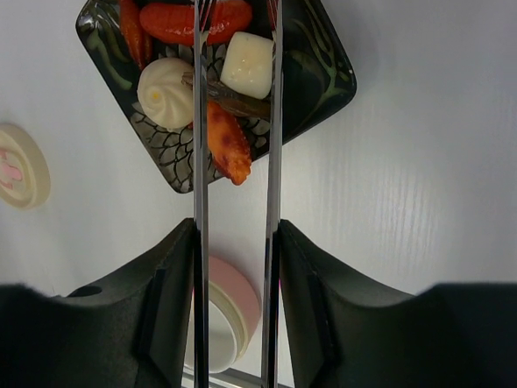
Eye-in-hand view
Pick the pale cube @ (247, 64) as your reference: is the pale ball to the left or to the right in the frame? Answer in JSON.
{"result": "left"}
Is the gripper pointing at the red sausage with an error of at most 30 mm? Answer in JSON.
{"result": true}
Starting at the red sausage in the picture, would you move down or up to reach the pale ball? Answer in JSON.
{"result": "down"}
